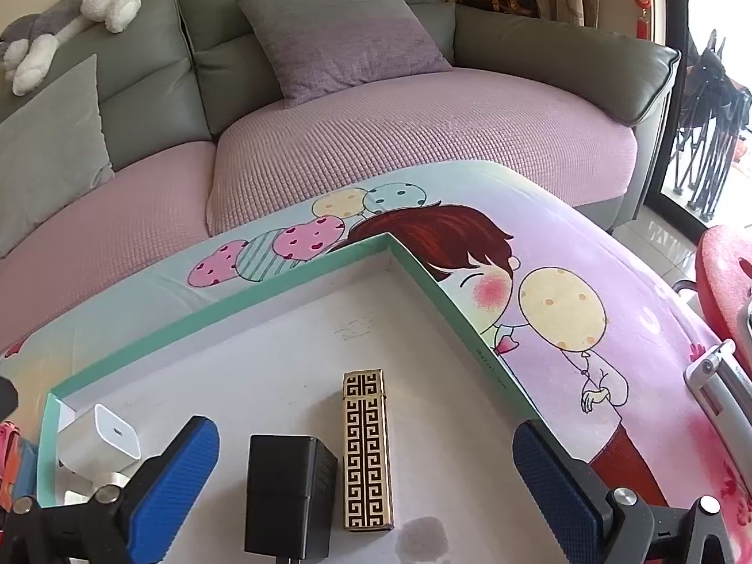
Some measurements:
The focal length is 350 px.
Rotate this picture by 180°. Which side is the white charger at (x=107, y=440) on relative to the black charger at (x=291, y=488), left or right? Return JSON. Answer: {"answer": "right"}
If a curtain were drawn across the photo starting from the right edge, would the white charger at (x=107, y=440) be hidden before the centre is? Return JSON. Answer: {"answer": "no"}
